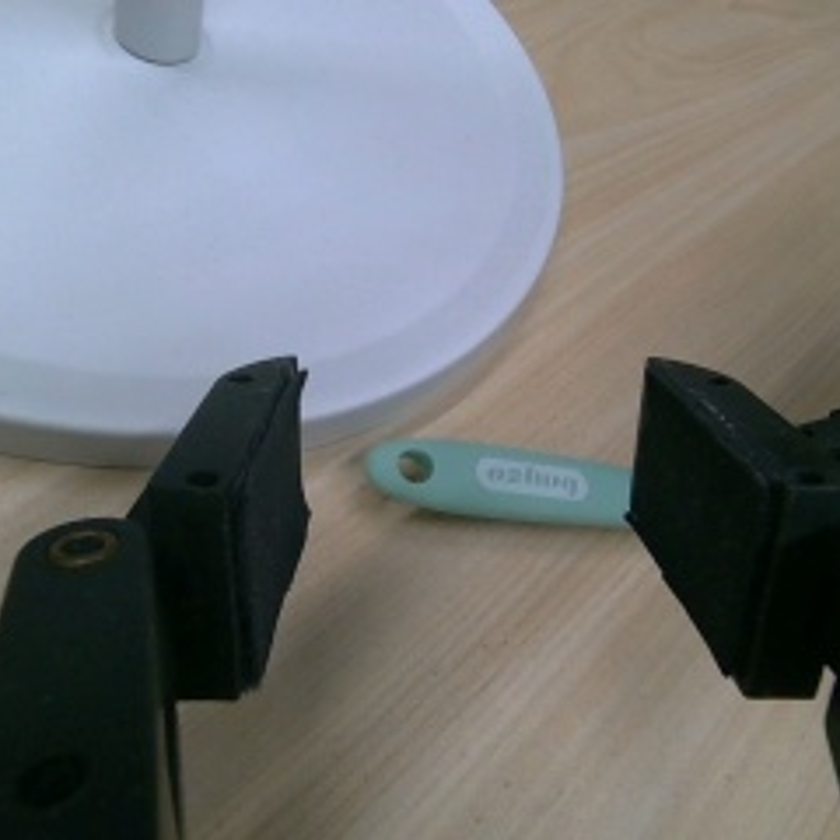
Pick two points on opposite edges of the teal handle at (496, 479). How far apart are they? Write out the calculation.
Real size ~ 1.3 cm
Opposite edges: (493, 515), (500, 449)
Size in the image = sqrt((500 - 493)**2 + (515 - 449)**2) = 66 px
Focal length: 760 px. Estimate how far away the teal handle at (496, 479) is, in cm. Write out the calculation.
Distance = focal length * real size / size in the image = 760 * 1.3 / 66 = 15.0 cm
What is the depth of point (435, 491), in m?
0.145
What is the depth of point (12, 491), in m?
0.127
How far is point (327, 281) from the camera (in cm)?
15.9
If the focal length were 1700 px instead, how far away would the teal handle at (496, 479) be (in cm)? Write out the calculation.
Distance = focal length * real size / size in the image = 1700 * 1.3 / 66 = 33.5 cm
